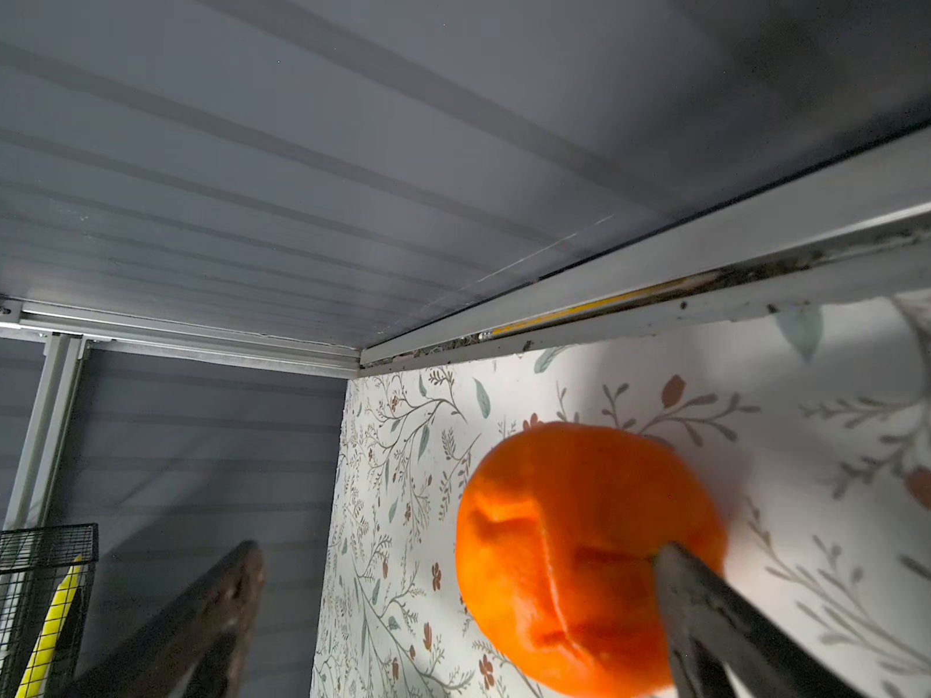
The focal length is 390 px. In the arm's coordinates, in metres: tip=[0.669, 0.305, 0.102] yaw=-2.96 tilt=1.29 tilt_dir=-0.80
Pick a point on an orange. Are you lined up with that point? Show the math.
Orange: pixel (580, 498)
Spot straight below the gripper: (516, 562)
Offset right in the image ≈ 0.014 m
Offset up in the image ≈ 0.014 m
Image right, in the arm's axes = (cos(yaw), sin(yaw)) = (cos(-2.96), sin(-2.96)) = (-0.984, -0.181)
Image up, in the arm's axes = (-sin(yaw), cos(yaw)) = (0.181, -0.984)
Move = offset right · image right + offset up · image up = 0.014 · (-0.984, -0.181) + 0.014 · (0.181, -0.984) = (-0.011, -0.016) m
Target = tip + move = (0.669, 0.305) + (-0.011, -0.016) = (0.658, 0.289) m
Length of the move = √((-0.011)² + (-0.016)²) = 0.019 m
Lined up (within 0.02 m)? 0.019 < 0.02, so yes
